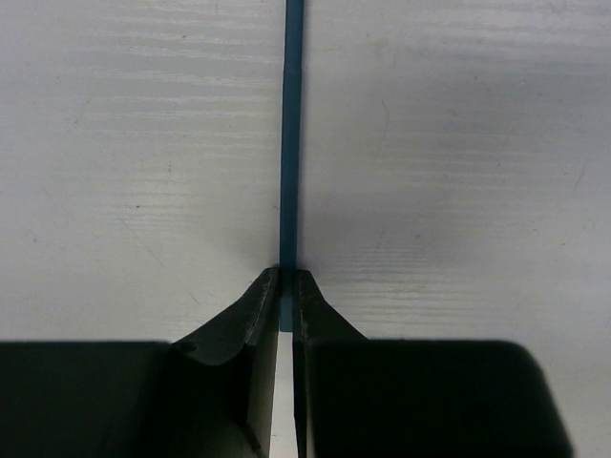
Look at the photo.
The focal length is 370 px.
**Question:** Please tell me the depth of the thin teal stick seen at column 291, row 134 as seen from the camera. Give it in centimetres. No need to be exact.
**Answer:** 12 centimetres

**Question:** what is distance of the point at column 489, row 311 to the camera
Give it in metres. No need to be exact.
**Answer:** 0.15 metres

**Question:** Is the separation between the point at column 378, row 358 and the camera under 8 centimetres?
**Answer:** yes

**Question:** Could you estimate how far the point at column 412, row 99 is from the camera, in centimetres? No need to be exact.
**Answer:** 11 centimetres

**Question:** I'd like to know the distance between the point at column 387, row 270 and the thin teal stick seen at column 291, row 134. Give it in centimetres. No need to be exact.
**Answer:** 6 centimetres

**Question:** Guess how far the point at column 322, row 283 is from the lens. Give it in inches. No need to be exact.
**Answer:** 6 inches

